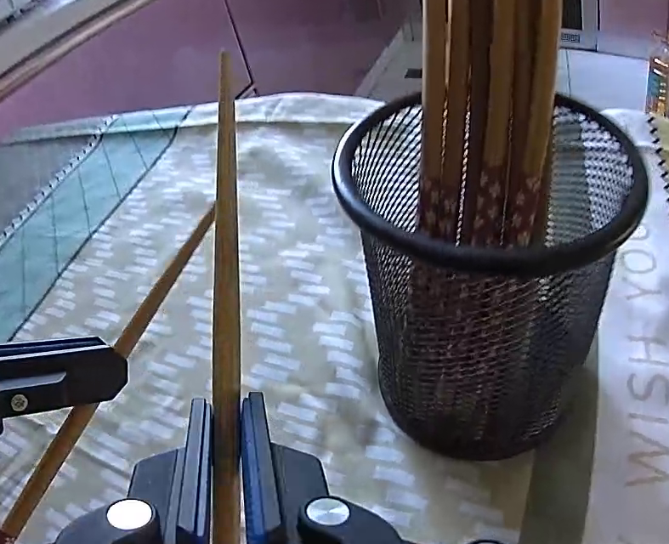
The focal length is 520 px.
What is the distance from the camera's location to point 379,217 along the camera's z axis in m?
0.12

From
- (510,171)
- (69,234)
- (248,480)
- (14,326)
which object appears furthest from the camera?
(69,234)

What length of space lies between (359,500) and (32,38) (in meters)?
0.75

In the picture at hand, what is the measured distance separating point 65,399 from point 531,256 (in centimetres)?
12.7

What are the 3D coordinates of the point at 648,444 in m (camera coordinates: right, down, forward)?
(0.120, 0.060, 0.161)

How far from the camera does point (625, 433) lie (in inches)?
6.54

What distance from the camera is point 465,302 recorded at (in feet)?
0.40

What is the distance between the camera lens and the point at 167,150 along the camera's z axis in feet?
1.21

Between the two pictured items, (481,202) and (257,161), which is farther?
(257,161)

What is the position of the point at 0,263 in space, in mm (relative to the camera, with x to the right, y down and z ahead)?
(-230, -8, 309)

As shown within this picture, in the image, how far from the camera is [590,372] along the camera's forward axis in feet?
0.62

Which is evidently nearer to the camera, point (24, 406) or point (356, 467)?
point (24, 406)

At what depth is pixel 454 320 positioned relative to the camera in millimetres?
130

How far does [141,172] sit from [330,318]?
0.21m

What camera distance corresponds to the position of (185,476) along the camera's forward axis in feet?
0.28

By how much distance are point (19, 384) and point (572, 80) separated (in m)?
2.15

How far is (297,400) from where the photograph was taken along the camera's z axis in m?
0.20

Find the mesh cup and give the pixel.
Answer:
[489, 377]
